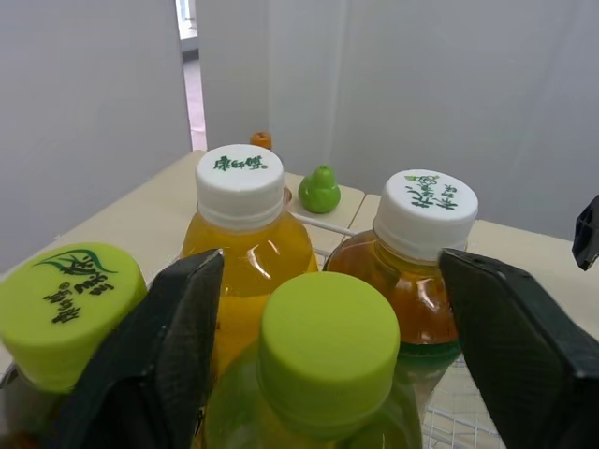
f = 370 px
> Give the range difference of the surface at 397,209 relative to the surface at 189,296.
44 mm
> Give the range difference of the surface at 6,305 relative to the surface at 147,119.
-737 mm
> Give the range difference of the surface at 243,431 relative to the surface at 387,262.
-40 mm
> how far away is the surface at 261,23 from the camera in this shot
779 mm
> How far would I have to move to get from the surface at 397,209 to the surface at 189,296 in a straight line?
72 mm
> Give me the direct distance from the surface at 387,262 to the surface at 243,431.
72 mm
